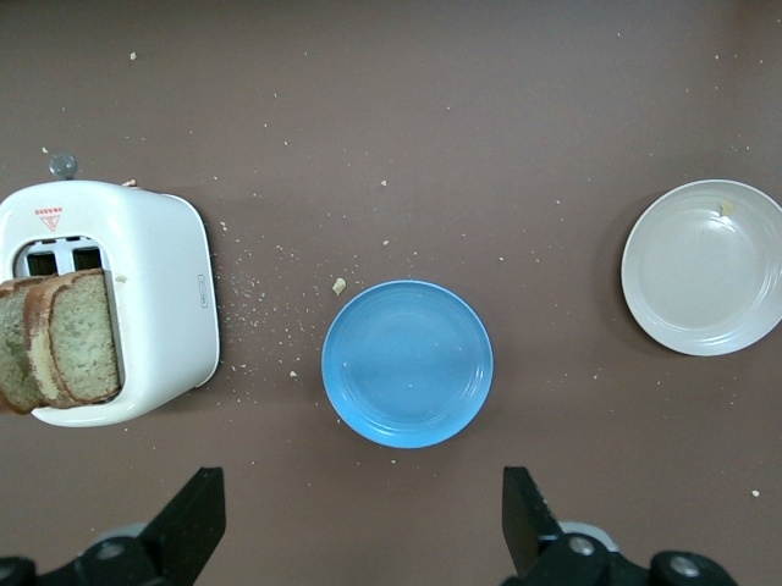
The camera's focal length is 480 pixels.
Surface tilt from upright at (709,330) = 86 degrees
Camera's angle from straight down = 5 degrees
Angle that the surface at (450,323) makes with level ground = 15 degrees
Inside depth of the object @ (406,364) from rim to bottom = 0.016 m
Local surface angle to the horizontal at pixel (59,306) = 89 degrees
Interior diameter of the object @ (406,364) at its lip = 0.184 m
